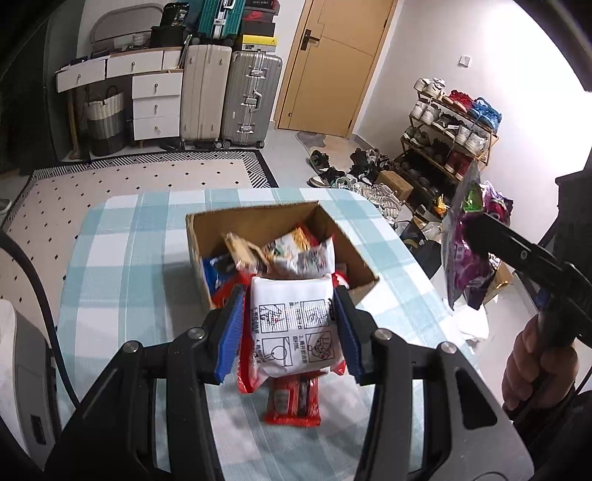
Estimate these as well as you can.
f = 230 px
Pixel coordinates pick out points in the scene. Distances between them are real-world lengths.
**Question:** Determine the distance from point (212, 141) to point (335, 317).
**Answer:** 166.5 centimeters

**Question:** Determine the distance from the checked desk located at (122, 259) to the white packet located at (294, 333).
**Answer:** 34.3 centimeters

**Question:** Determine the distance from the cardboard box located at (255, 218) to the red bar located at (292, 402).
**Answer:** 24.6 centimeters

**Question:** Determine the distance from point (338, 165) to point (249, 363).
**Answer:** 183.6 centimeters

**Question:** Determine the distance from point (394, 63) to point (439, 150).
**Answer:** 118.3 centimeters

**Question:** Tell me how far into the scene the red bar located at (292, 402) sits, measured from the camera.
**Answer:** 20.7 centimeters

